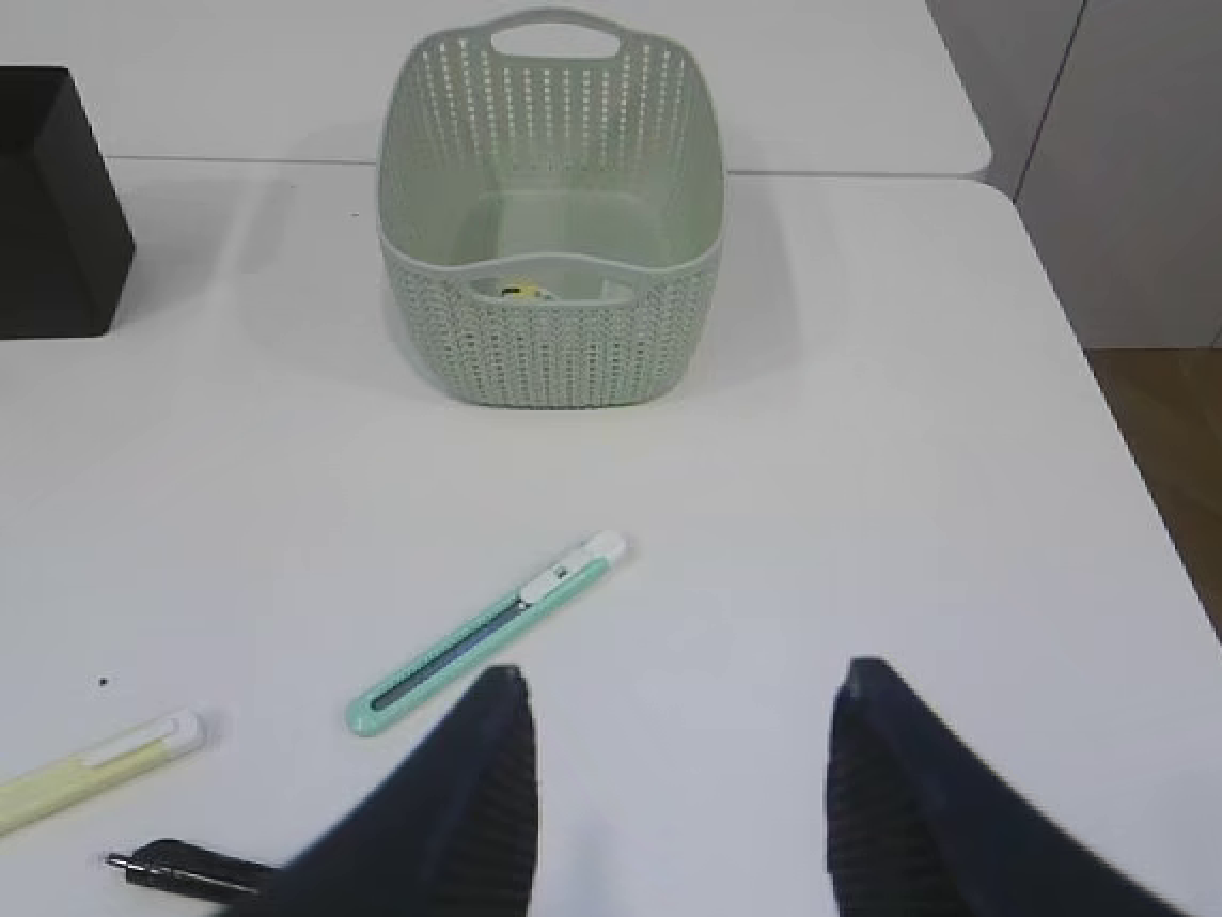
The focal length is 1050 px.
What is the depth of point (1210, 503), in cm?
144.0
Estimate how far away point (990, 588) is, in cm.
44.4
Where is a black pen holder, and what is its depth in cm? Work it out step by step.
Position in the image: (65, 229)
Opposite edges: (67, 71), (67, 334)
Size in the image = 334 - 71 = 263 px
Actual size ≈ 12.0 cm
Depth = focal length * actual size / size in the image = 1050 * 12.0 / 263 = 47.9 cm
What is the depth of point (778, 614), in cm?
42.9
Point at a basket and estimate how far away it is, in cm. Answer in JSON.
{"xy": [552, 187], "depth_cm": 61.1}
